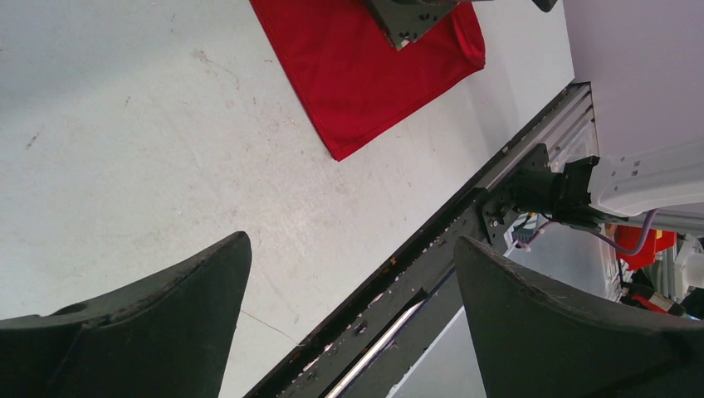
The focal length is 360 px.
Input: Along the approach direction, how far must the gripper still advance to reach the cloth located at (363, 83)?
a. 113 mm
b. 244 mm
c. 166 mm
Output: b.
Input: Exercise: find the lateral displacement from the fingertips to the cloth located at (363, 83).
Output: right 12 mm
